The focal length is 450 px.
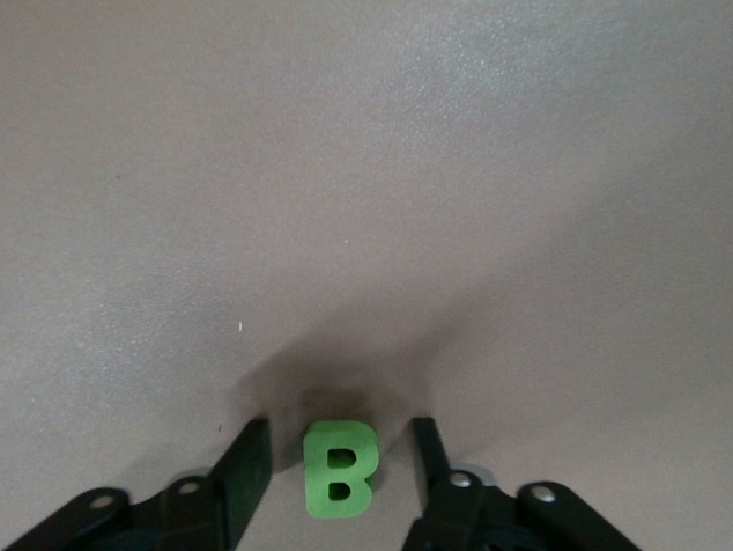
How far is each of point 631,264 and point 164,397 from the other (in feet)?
0.539

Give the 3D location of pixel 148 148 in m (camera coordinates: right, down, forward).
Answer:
(-0.069, -0.040, 0.142)

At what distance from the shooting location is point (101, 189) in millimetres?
144

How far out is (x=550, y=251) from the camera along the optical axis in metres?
0.146

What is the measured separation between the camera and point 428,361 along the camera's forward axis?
0.498 ft

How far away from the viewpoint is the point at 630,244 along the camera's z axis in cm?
14.6

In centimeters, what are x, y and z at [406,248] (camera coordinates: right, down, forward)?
(1.3, -0.9, 14.6)

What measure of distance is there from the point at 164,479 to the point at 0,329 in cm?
7.5

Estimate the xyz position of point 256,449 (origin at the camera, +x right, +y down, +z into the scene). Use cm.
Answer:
(-3.5, 5.5, 14.1)

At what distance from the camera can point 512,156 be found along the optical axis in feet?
0.466

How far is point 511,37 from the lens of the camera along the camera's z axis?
13.7 centimetres

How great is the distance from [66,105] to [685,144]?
0.197 metres

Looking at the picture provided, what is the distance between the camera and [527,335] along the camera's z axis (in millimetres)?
150

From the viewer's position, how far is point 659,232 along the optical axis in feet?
0.477

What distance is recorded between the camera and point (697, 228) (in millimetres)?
145

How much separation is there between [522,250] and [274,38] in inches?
4.05

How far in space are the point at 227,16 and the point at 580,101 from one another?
0.113 m

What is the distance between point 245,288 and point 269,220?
0.95 inches
